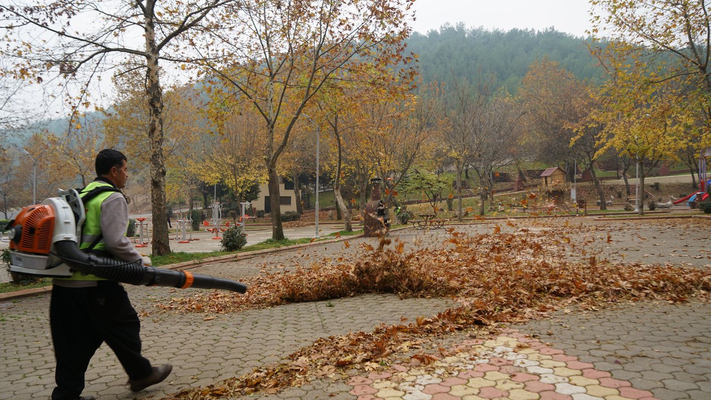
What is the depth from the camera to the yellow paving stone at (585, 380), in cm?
342.4
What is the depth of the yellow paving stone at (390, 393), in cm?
335.4
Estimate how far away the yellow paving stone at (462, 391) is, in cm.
333.8
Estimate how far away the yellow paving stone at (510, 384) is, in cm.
340.8
